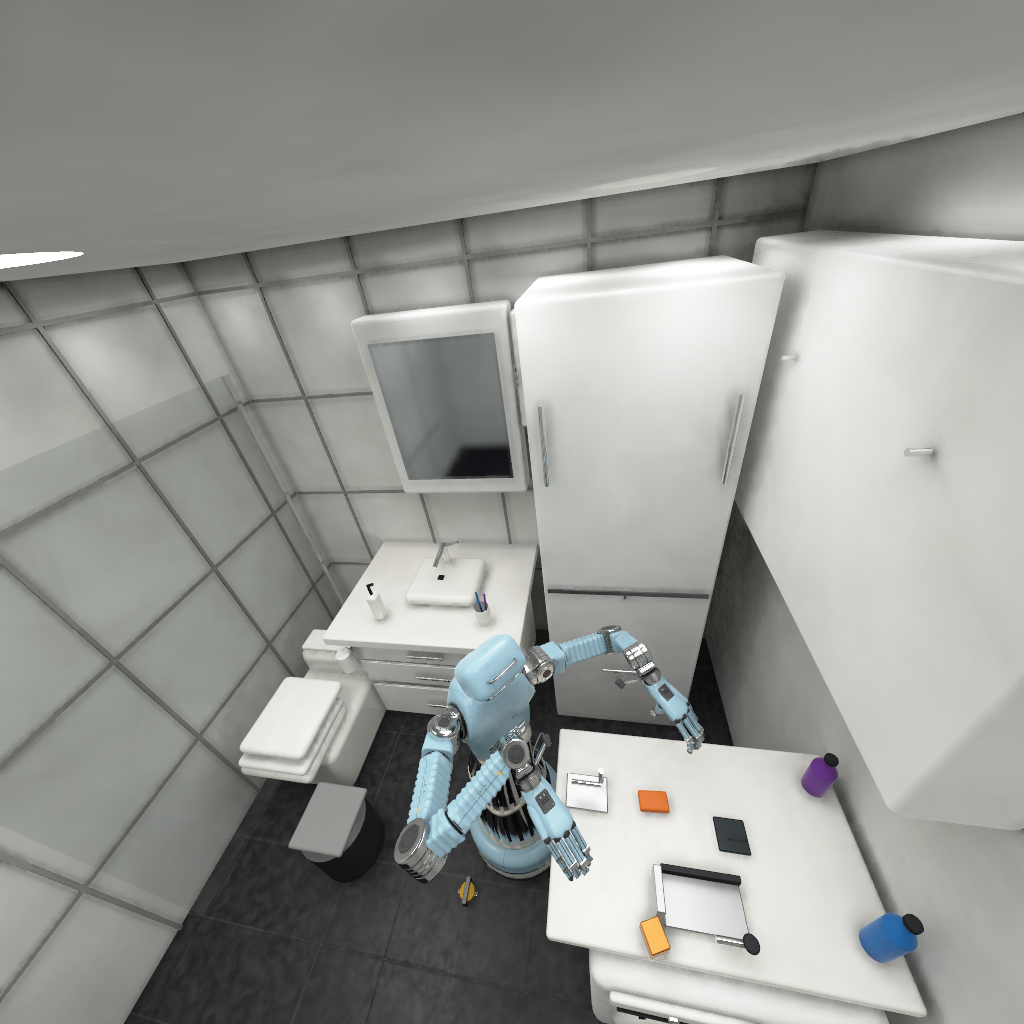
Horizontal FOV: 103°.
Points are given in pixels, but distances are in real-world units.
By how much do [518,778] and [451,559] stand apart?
1509 mm

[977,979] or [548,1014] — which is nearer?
[977,979]

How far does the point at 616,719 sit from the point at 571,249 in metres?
2.399

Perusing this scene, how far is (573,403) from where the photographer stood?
131.3cm

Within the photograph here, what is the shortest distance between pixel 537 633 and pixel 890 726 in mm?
2320

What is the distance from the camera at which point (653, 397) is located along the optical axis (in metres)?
1.261

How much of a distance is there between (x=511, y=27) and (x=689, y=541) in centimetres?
158.9

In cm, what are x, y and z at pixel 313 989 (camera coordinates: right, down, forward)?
(-80.7, 194.1, 165.0)

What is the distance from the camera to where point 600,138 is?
0.378 meters

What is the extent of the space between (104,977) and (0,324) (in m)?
2.422

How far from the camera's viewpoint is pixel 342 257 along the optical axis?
5.736 feet

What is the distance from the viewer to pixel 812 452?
1010 mm

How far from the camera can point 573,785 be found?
131.2cm

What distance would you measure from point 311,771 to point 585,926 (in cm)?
147.1

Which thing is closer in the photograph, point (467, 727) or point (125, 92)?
point (125, 92)

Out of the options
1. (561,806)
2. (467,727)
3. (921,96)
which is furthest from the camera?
(467,727)

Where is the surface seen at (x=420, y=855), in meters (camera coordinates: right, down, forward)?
(-0.198, 0.745, 0.880)

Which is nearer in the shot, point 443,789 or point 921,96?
point 921,96

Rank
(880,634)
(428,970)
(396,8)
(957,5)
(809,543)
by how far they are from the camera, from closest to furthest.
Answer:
1. (396,8)
2. (957,5)
3. (880,634)
4. (809,543)
5. (428,970)

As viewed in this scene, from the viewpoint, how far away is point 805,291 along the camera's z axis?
3.413 ft

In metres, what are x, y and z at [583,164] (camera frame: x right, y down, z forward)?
(0.095, -0.464, 0.542)

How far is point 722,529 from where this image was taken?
149.8 centimetres

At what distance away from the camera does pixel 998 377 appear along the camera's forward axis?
0.544m
